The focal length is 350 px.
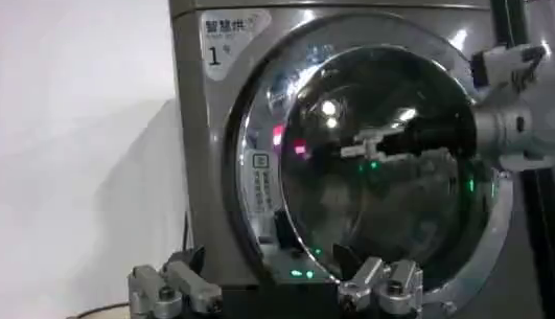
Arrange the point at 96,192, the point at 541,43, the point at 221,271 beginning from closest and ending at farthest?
the point at 221,271, the point at 541,43, the point at 96,192

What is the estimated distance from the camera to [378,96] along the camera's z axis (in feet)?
2.224

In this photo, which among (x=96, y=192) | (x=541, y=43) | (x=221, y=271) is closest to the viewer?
(x=221, y=271)

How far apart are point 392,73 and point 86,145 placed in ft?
3.549

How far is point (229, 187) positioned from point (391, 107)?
34.8 centimetres

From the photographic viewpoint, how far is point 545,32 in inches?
33.05

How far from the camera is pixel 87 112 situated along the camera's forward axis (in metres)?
1.260

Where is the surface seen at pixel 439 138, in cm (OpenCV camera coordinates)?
(22.9, -2.9, 50.4)

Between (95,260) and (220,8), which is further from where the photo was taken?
(95,260)

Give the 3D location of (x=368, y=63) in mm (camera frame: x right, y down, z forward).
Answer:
(167, -178, 658)

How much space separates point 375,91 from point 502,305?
0.486m

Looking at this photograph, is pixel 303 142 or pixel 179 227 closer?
pixel 303 142

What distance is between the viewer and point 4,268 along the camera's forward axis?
3.446 ft

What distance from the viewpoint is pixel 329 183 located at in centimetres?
64.8

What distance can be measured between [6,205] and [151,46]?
792 mm

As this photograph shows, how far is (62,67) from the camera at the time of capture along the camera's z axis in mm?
1270

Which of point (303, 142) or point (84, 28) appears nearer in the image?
point (303, 142)

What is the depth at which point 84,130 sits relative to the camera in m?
1.240

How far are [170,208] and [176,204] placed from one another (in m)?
0.024

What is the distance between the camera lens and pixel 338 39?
2.104 ft

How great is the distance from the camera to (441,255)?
0.650 meters

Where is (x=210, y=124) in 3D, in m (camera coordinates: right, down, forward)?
(-0.116, -0.059, 0.590)

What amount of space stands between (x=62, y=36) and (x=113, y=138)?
0.454 metres
